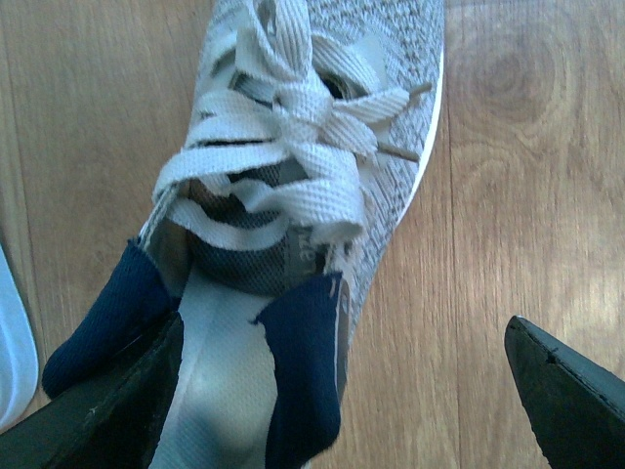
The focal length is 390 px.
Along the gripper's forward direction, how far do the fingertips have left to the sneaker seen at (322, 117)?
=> 1.4 centimetres.
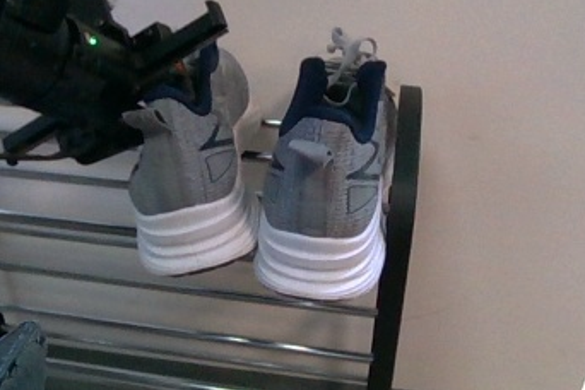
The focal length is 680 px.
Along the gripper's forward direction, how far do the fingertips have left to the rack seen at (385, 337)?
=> 30.9 centimetres.
